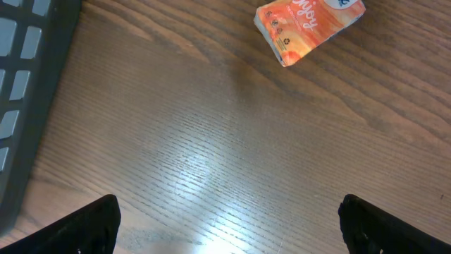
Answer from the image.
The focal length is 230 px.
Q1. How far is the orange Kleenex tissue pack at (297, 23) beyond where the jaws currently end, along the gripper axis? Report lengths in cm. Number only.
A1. 12.5

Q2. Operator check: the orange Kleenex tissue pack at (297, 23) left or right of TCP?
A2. right

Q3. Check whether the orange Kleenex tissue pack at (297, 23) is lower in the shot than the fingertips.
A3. no

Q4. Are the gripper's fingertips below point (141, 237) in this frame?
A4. no

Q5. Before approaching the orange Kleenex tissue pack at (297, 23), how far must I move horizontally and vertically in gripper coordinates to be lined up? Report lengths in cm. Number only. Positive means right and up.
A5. (5.5, 6.6)

